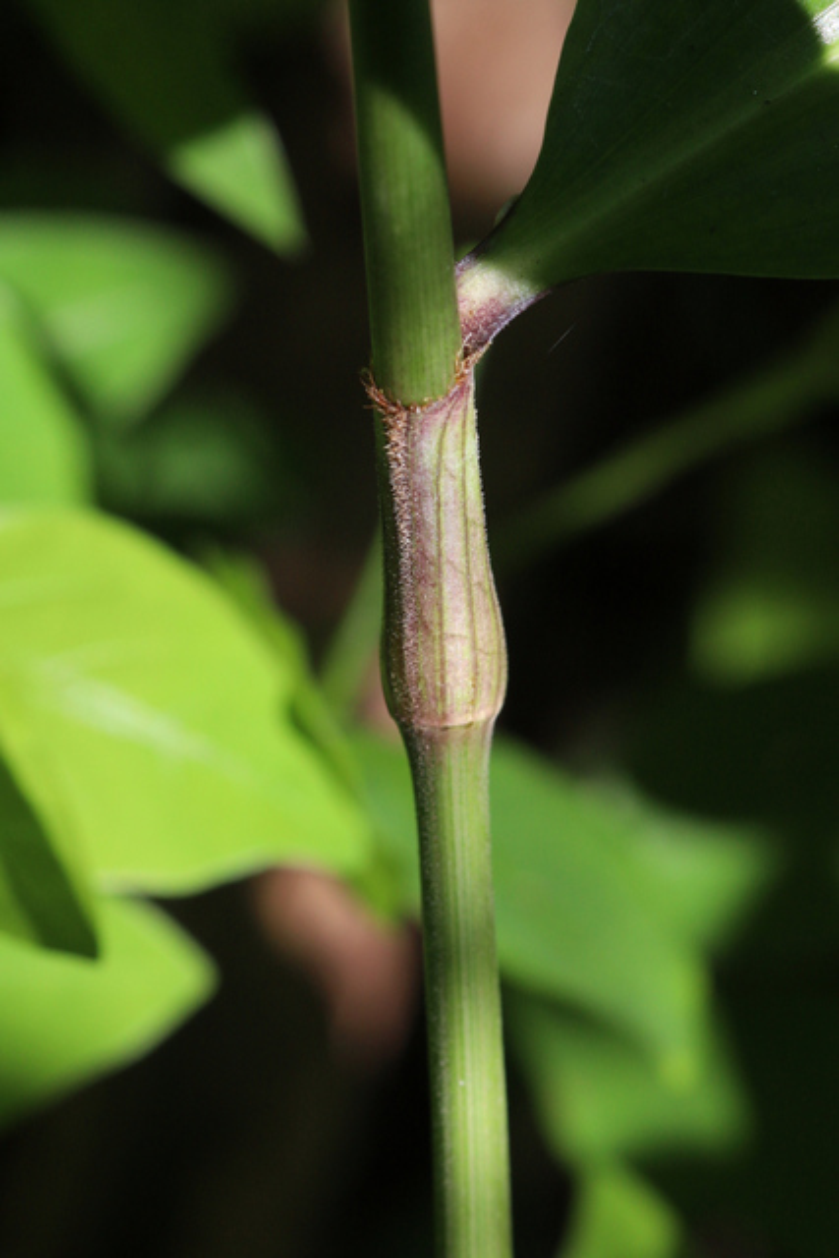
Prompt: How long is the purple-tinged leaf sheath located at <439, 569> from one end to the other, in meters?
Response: 0.017 meters

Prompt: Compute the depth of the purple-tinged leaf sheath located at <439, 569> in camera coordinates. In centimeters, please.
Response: 10.1 centimeters

